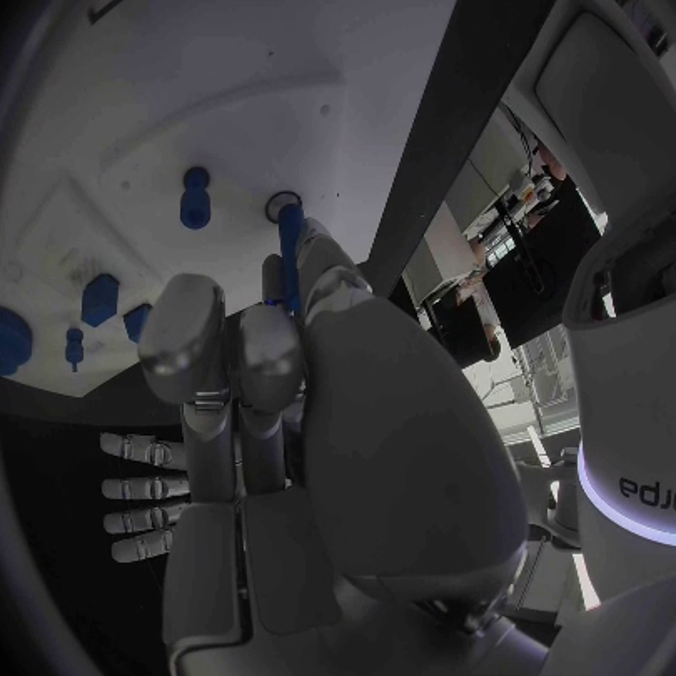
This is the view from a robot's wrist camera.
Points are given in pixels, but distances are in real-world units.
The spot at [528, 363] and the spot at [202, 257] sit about 324 cm from each other.
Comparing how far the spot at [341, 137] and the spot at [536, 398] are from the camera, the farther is the spot at [536, 398].
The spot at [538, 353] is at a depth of 208 cm.
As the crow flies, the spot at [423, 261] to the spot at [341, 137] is 138 cm.
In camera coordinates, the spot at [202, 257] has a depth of 12 cm.
